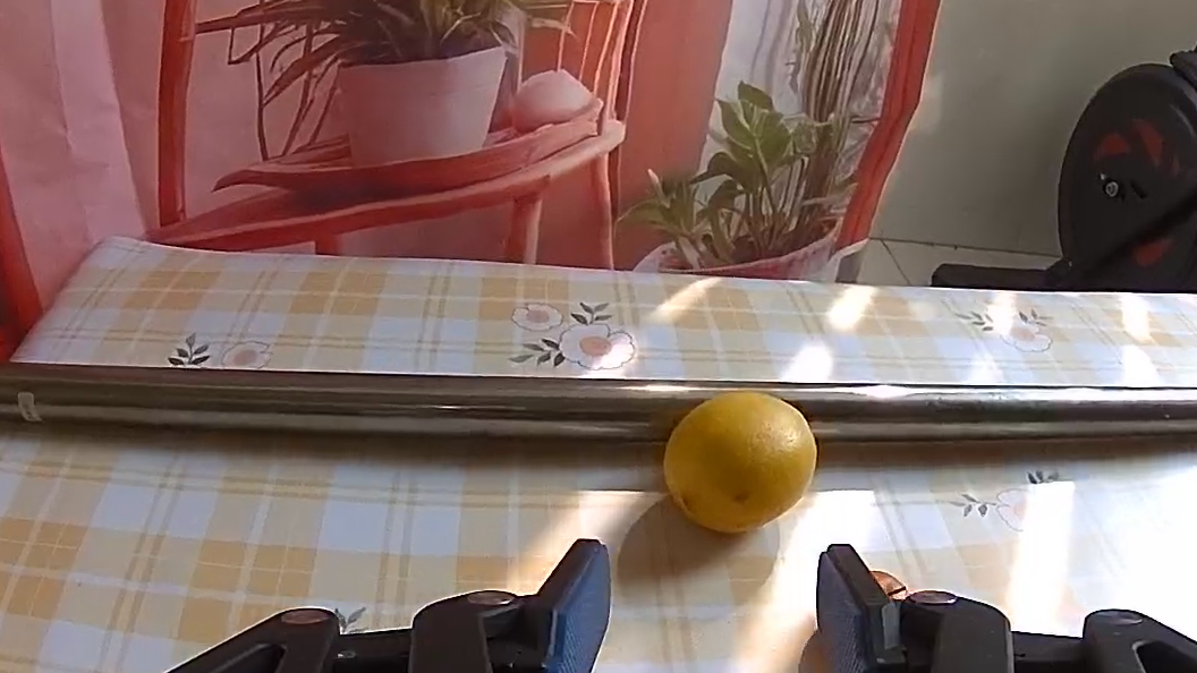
The span of the large yellow citrus fruit @ (739, 460) from edge to edge is 60 millimeters.
Measured from the camera, the exercise bike @ (1180, 178) is 1149 millimeters away.
